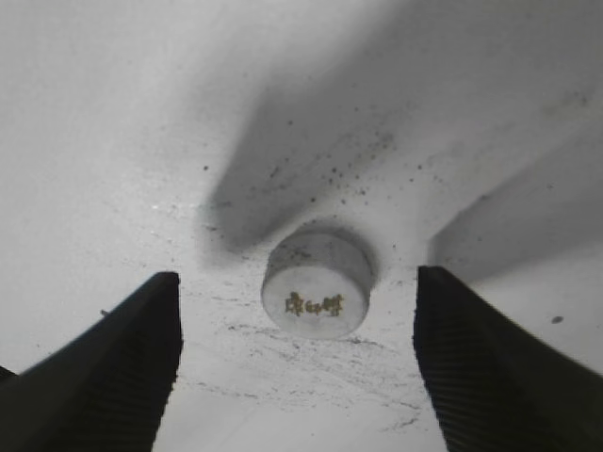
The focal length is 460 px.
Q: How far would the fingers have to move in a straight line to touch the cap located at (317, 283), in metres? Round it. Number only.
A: 0.01
